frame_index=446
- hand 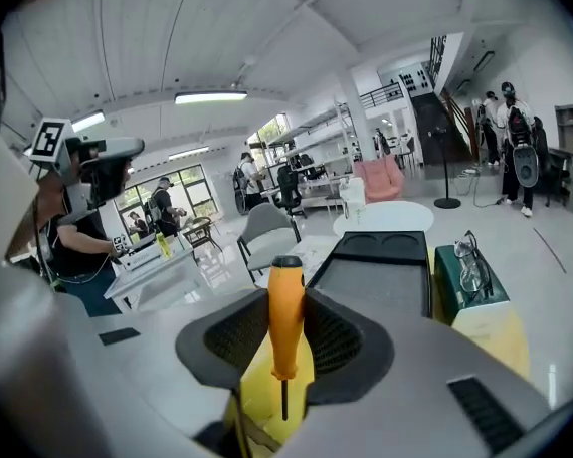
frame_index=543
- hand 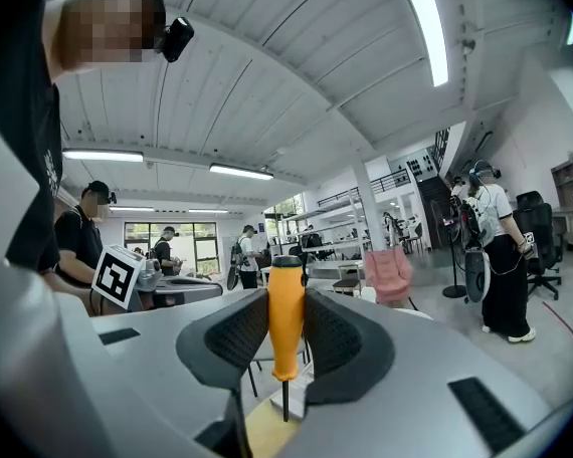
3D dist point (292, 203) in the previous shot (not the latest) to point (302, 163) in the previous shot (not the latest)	7 feet
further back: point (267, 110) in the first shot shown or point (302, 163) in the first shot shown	point (302, 163) in the first shot shown
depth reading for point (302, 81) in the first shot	8 feet
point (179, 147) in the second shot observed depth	6 feet
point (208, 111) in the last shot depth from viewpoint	5 feet
